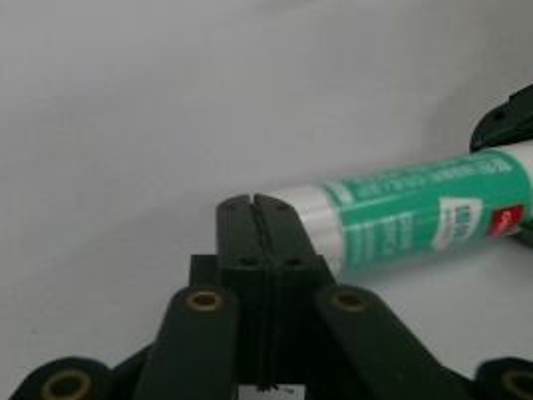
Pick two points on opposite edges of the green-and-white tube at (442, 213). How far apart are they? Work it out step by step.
Physical span ≈ 2.2 cm
Edges: (433, 164), (449, 246)
Span in pixels = √((449 − 433)² + (246 − 164)²) = 84 px
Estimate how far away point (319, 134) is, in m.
0.15
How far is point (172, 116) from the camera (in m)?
0.14
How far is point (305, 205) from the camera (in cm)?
9.3
